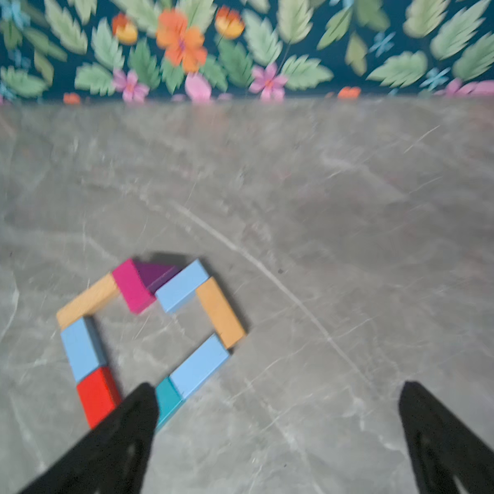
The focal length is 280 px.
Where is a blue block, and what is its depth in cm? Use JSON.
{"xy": [210, 355], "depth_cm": 29.7}
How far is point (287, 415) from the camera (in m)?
0.28
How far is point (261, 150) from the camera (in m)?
0.41
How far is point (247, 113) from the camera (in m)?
0.44
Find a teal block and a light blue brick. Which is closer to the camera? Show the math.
Teal block: at (169, 398), depth ≈ 28.5 cm
Light blue brick: at (78, 336), depth ≈ 32.0 cm
Compare the depths: 28.5 < 32.0
Answer: teal block
